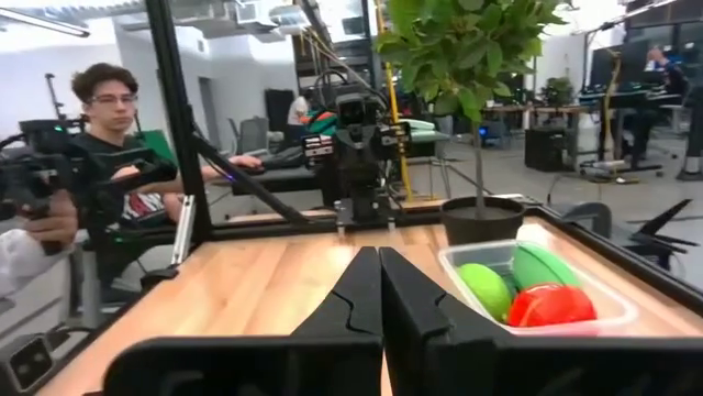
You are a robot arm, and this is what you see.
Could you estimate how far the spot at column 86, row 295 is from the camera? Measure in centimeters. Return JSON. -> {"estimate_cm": 118.8}
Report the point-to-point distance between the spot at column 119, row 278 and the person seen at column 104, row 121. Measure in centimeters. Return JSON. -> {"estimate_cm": 57.5}
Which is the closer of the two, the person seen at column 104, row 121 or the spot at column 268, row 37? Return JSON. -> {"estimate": "person seen at column 104, row 121"}
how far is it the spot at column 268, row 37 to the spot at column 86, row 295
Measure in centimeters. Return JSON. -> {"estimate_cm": 415.0}
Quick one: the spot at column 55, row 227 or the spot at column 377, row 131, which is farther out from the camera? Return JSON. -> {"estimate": "spot at column 55, row 227"}
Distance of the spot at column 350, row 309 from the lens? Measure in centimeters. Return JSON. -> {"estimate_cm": 6.6}
